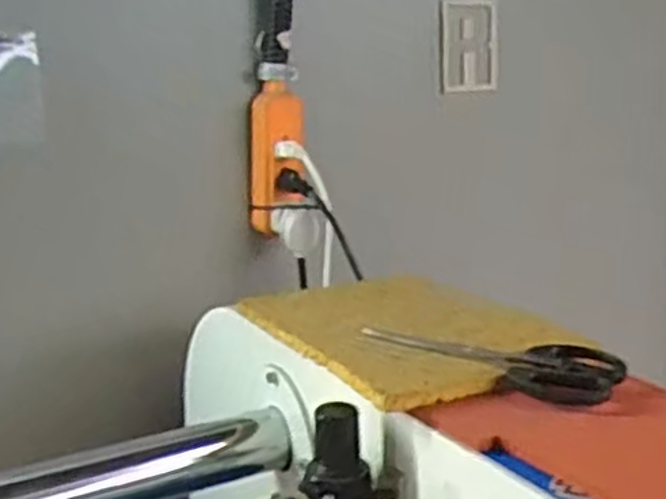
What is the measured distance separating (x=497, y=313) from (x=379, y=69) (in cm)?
48.6

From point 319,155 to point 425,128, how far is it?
188mm

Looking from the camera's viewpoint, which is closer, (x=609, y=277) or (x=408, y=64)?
(x=408, y=64)

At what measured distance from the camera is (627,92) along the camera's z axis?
134.9 cm

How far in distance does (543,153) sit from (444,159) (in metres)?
0.197

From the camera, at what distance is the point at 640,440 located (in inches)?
18.41

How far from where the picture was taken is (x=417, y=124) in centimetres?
111.1

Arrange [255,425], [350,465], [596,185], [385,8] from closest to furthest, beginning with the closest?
[350,465], [255,425], [385,8], [596,185]

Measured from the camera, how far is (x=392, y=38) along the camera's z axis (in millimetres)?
1062

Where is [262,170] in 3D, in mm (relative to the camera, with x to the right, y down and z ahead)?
(-83, -93, 1003)

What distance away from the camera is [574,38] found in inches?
50.33

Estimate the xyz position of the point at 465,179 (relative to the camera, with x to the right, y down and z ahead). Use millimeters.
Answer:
(187, -98, 1194)

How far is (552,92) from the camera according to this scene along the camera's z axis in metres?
1.269

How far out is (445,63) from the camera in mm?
1135

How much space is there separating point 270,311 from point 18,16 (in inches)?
16.91

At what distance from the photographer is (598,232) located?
4.423 feet

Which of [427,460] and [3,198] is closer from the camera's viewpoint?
[427,460]

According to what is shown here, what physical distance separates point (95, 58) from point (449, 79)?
0.466 metres

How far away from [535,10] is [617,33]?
17.8cm

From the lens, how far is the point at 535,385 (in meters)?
0.522

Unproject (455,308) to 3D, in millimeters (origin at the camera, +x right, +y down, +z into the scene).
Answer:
(97, 47, 674)

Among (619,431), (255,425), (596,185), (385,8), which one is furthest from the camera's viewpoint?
(596,185)

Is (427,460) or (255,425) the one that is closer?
(427,460)
